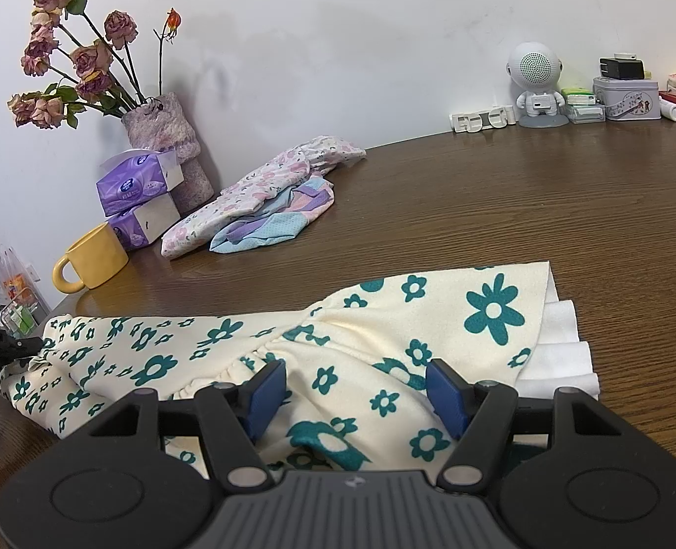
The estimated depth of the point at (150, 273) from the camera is 461 millimeters.
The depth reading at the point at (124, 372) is 217 millimeters.
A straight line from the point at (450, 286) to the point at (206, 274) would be 284 millimeters long.
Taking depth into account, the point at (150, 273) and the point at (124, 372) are 275 millimeters apart.
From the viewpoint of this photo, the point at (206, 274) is 382 millimeters away.
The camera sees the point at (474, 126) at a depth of 519 millimeters.
